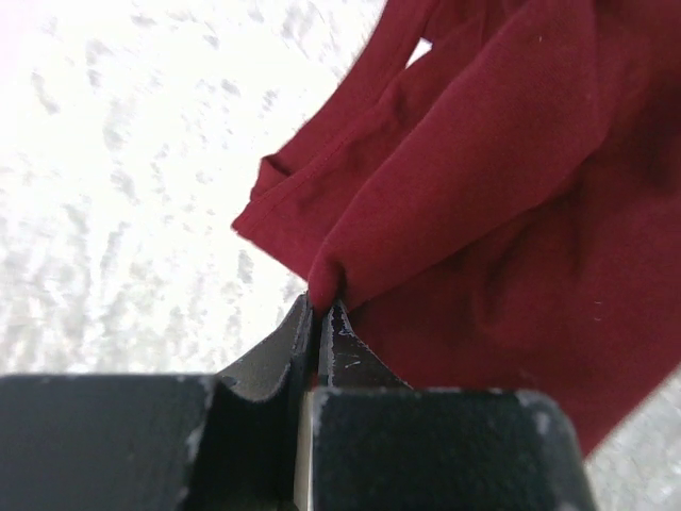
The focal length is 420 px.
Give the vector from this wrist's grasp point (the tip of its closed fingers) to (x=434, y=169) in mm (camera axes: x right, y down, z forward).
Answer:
(42, -51, 8)

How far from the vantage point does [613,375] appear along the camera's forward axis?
0.553ft

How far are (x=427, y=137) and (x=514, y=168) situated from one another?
3.5cm

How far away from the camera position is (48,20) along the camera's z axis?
32.0cm

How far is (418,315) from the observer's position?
0.626 feet

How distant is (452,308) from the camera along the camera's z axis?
0.189 metres

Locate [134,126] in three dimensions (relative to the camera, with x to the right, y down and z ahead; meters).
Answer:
(-0.143, -0.093, 0.290)

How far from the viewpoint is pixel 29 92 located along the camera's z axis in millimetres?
332

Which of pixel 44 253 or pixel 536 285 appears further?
pixel 44 253

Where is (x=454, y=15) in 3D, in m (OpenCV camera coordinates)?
(0.057, -0.118, 0.201)

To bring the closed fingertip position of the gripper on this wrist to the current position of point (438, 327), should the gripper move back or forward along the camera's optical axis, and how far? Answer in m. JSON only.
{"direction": "forward", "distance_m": 0.041}

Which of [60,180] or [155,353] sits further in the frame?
[60,180]

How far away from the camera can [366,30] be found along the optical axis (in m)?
0.224

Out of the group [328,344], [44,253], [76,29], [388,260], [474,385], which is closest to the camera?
[328,344]

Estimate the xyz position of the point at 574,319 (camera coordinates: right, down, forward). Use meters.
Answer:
(0.099, 0.026, 0.174)

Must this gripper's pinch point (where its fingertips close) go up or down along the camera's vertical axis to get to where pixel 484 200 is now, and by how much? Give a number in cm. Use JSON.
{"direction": "up", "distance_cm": 4.0}

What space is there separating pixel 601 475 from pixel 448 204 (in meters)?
0.146

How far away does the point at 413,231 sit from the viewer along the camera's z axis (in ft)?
0.520

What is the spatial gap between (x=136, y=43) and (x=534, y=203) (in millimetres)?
281

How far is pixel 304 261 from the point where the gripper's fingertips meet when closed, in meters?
0.077

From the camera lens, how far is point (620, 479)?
0.608ft

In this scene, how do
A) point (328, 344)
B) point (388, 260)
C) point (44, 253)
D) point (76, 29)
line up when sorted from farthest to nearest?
point (44, 253)
point (76, 29)
point (388, 260)
point (328, 344)

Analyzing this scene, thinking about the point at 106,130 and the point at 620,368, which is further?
the point at 106,130

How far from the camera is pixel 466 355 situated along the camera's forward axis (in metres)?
0.187

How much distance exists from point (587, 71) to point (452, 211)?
69 millimetres

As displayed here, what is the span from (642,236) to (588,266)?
0.023 meters

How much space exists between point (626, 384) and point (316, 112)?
19.9 cm
